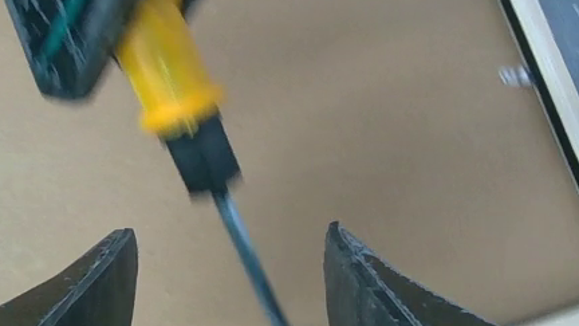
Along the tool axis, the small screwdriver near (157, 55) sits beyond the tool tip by 0.8 centimetres.
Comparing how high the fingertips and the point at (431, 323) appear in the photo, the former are higher.
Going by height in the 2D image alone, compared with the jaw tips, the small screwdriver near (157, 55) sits higher.
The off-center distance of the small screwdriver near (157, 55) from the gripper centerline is 1.4 centimetres left.
